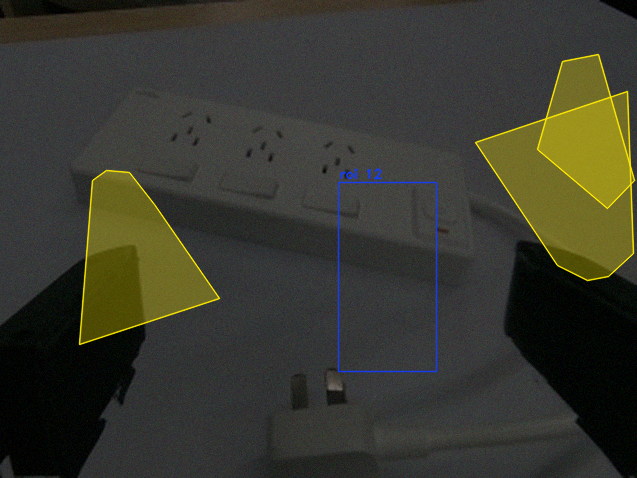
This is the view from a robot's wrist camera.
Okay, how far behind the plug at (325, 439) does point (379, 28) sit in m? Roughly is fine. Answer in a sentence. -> My estimate is 0.31 metres.
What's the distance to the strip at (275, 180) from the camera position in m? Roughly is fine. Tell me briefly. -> Around 0.23 metres.
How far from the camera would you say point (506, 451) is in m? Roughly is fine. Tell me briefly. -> Maybe 0.19 metres.
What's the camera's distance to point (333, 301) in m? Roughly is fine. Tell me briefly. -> 0.22 metres, roughly.
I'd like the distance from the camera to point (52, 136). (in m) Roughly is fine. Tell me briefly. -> Roughly 0.26 metres from the viewpoint.
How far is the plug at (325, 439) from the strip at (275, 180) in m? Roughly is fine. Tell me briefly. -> Around 0.13 metres.
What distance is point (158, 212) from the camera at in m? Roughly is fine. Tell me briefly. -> Depth: 0.22 metres.
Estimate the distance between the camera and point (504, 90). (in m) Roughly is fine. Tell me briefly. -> Around 0.40 metres.
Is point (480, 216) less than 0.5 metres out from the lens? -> Yes
